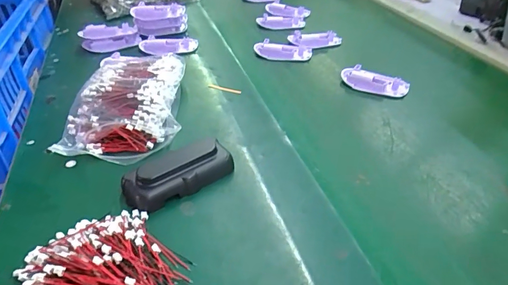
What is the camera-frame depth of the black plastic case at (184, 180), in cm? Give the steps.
Edge pixels: (124, 198), (229, 151)
Physical span parallel to the image plane: about 11.3 cm
Apparent span = sqrt((229 - 124)^2 + (198 - 151)^2) = 115 px
Focal length: about 380 px
Distance from the camera = focal length * physical span / apparent span = 380 * 11.3 / 115 = 37.3 cm
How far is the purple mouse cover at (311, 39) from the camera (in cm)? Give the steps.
Edge pixels: (287, 39), (341, 39)
Physical span parallel to the image plane: about 10.0 cm
Apparent span = 341 - 287 = 54 px
Distance from the camera = focal length * physical span / apparent span = 380 * 10.0 / 54 = 70.4 cm
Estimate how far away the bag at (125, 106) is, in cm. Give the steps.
Edge pixels: (47, 150), (183, 59)
Physical span parallel to the image plane: about 20.6 cm
Apparent span = sqrt((183 - 47)^2 + (150 - 59)^2) = 164 px
Distance from the camera = focal length * physical span / apparent span = 380 * 20.6 / 164 = 47.7 cm
